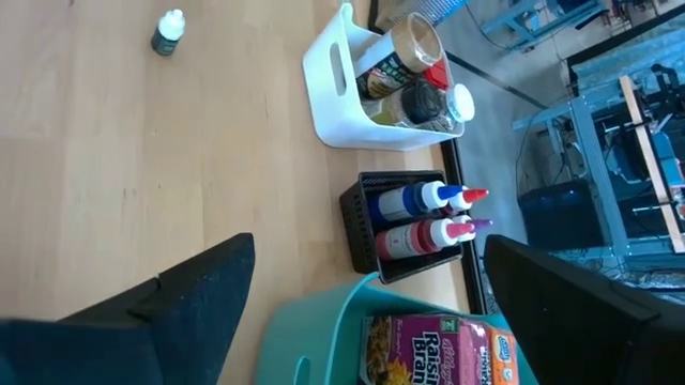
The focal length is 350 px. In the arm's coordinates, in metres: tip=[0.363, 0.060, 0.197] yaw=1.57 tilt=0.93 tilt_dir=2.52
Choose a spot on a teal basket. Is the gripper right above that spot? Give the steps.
Teal basket: at (313, 338)
Going straight down, the gripper lands at: (182, 288)
Gap right in the picture ~ 0.062 m
Gap up in the picture ~ -0.034 m
Picture right, in the arm's axes = (cos(yaw), sin(yaw)) = (cos(1.57), sin(1.57)) = (0.001, 1.000)
Picture up, in the arm's axes = (-sin(yaw), cos(yaw)) = (-1.000, 0.001)
Move = gap right * picture right + gap up * picture up = 0.062 * (0.001, 1.000) + (-0.034) * (-1.000, 0.001) = (0.034, 0.062) m
Goal = tip + move = (0.363, 0.060) + (0.034, 0.062) = (0.397, 0.122) m
Length of the move = sqrt(0.034**2 + 0.062**2) = 0.071 m
Lined up (within 0.02 m)? 0.071 >= 0.02, so no
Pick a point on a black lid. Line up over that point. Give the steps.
Black lid: at (422, 96)
Going straight down, the gripper lands at: (182, 288)
Gap right in the picture ~ 0.177 m
Gap up in the picture ~ 0.193 m
Picture right, in the arm's axes = (cos(yaw), sin(yaw)) = (cos(1.57), sin(1.57)) = (0.001, 1.000)
Picture up, in the arm's axes = (-sin(yaw), cos(yaw)) = (-1.000, 0.001)
Move = gap right * picture right + gap up * picture up = 0.177 * (0.001, 1.000) + 0.193 * (-1.000, 0.001) = (-0.193, 0.177) m
Goal = tip + move = (0.363, 0.060) + (-0.193, 0.177) = (0.170, 0.237) m
Length of the move = sqrt((-0.193)**2 + 0.177**2) = 0.262 m
Lined up to begin with (within 0.02 m)? 0.262 >= 0.02, so no
